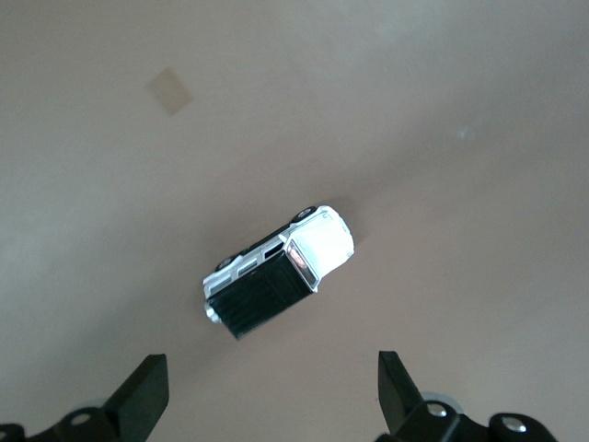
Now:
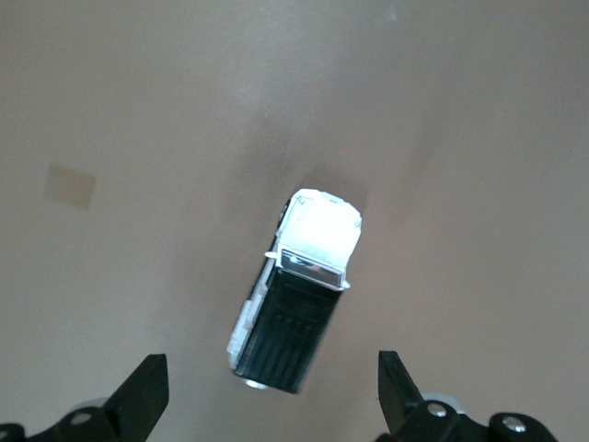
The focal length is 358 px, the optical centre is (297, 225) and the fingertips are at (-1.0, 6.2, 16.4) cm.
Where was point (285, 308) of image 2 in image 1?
[269, 280]
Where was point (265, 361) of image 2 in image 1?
[232, 305]
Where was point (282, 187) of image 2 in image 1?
[315, 194]
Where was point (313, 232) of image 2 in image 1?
[318, 241]
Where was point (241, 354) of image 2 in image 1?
[217, 291]
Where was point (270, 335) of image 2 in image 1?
[247, 290]
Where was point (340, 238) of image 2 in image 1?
[331, 256]
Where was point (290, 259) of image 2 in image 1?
[292, 249]
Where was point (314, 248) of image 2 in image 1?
[311, 251]
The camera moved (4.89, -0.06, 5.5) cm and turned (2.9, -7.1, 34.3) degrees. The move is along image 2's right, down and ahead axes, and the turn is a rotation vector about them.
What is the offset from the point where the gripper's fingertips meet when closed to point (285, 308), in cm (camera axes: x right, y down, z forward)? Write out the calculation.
In image 1: (269, 280)
Lens distortion: small
Without the rotation = (269, 280) rotated by (-2.9, 7.1, -34.3) degrees = (352, 291)
Parallax in x = 352 − 285 = 67 px
Pixels from centre = 352 − 297 = 55 px
Depth = (focal length × move right − pixels from centre × move ahead) / parallax = (358 × 4.89 − 55 × 5.5) / 67 = (1750.62 − 302.5) / 67 = 1448.12 / 67 = 21.6 cm
Right of the camera = (x − centre x) × depth / focal length = (285 − 297) × 21.6 / 358 = -0.7 cm
Down from the camera = (y − centre y) × depth / focal length = (308 − 225) × 21.6 / 358 = 5.0 cm
From the fingertips = (right, down, depth) − fingertips = (-0.7, 5.0, 21.6) − (-1.0, 6.2, 16.4) = (0.3, -1.2, 5.2) cm
Between the fingers? no
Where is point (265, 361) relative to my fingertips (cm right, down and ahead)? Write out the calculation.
In image 1: (232, 305)
Lens distortion: small
Without the rotation = (232, 305) rotated by (-2.9, 7.1, -34.3) degrees = (336, 333)
Parallax in x = 336 − 265 = 71 px
Pixels from centre = 336 − 297 = 39 px
Depth = (focal length × move right − pixels from centre × move ahead) / parallax = (358 × 4.89 − 39 × 5.5) / 71 = (1750.62 − 214.5) / 71 = 1536.12 / 71 = 21.6 cm
Right of the camera = (x − centre x) × depth / focal length = (265 − 297) × 21.6 / 358 = -1.9 cm
Down from the camera = (y − centre y) × depth / focal length = (361 − 225) × 21.6 / 358 = 8.2 cm
From the fingertips = (right, down, depth) − fingertips = (-1.9, 8.2, 21.6) − (-1.0, 6.2, 16.4) = (-0.9, 2.0, 5.2) cm
Between the fingers? no
